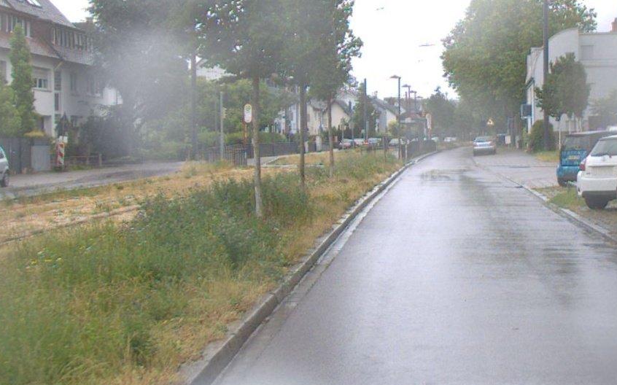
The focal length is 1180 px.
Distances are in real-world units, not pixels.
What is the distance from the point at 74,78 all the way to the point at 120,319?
74077mm

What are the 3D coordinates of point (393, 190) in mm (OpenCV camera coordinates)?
(2403, -50, 33477)

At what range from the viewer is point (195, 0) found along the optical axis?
16.8m

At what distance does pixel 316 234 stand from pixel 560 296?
620 centimetres

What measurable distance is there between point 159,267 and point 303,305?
52.2 inches

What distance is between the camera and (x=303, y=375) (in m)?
7.56

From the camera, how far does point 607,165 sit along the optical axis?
2342 centimetres

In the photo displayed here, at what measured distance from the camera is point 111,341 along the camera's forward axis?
7.59 meters

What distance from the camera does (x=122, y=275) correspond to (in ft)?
32.6

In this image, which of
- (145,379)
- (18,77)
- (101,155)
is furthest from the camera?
(101,155)

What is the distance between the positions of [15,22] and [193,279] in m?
64.3

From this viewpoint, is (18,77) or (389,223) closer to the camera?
(389,223)

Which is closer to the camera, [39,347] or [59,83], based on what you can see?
[39,347]

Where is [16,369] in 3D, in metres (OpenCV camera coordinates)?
(-1.65, 0.96, 7.04)

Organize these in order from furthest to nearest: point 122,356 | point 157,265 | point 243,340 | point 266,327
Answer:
point 157,265 > point 266,327 > point 243,340 > point 122,356

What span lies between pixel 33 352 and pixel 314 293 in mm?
5079

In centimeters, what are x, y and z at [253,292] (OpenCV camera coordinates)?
(-47, 83, 1048)

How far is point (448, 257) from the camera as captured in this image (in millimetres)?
15267

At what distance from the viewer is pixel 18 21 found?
72501 millimetres

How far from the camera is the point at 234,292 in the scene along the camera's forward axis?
393 inches

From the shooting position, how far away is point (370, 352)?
8356 millimetres

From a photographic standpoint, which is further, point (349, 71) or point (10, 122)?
point (10, 122)

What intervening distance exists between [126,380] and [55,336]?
0.56 meters
